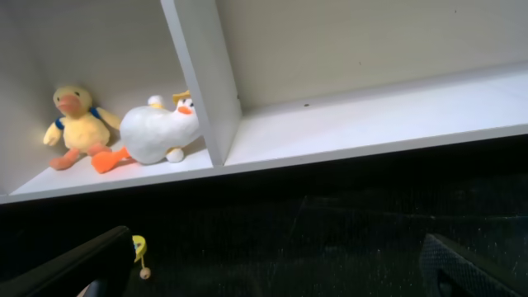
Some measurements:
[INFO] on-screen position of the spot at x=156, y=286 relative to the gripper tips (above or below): Below.
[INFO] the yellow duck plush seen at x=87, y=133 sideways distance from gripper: Left by 28.8 centimetres.
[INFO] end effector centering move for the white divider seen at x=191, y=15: Left by 8.2 centimetres and up by 6.8 centimetres.
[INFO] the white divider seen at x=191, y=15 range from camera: 29.2 centimetres.
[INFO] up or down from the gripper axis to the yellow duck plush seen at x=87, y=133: Down.
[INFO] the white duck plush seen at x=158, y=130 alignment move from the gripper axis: Left by 13.5 centimetres and down by 6.2 centimetres.
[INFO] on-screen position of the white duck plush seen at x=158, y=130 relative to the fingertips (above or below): Above.
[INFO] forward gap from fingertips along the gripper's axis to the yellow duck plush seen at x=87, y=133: 31.7 centimetres.
